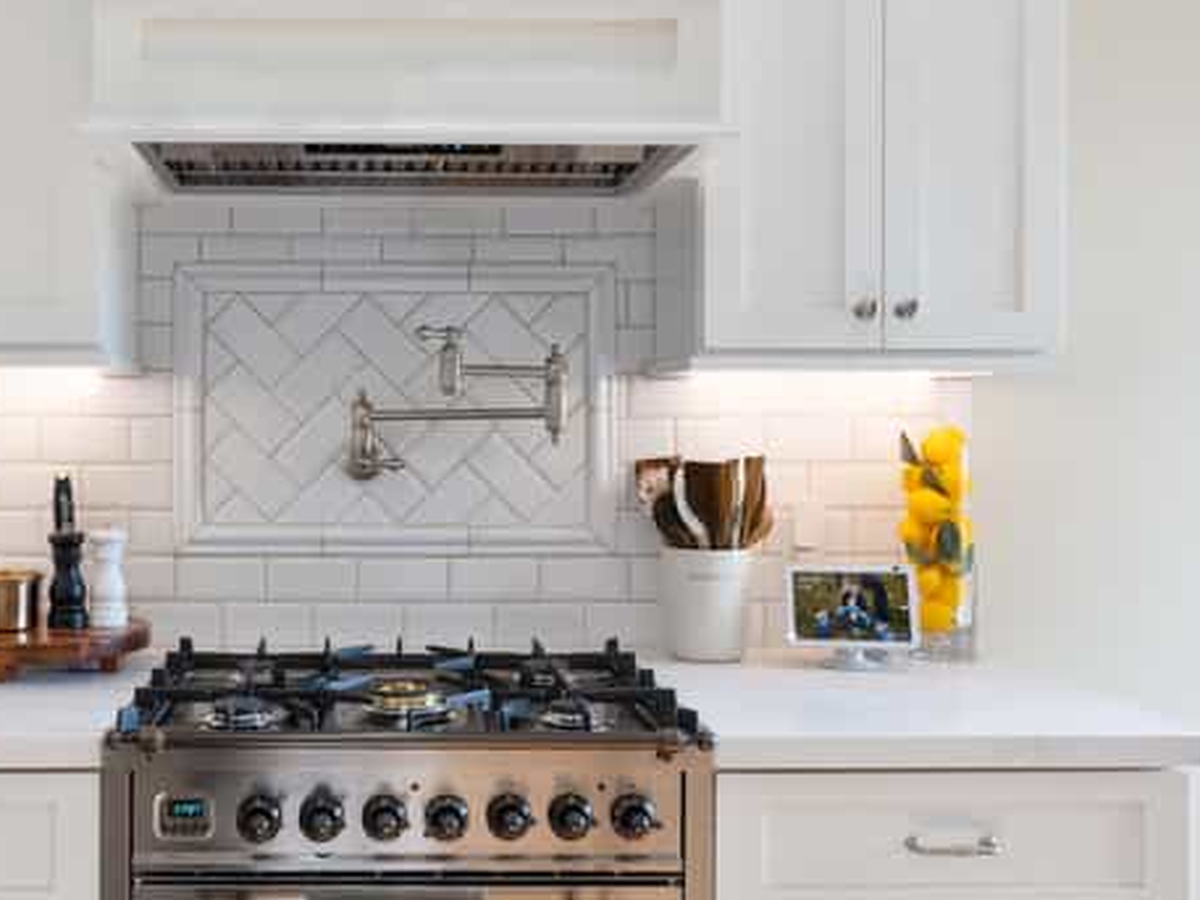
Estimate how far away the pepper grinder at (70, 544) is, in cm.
286.1
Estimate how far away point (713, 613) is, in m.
2.969
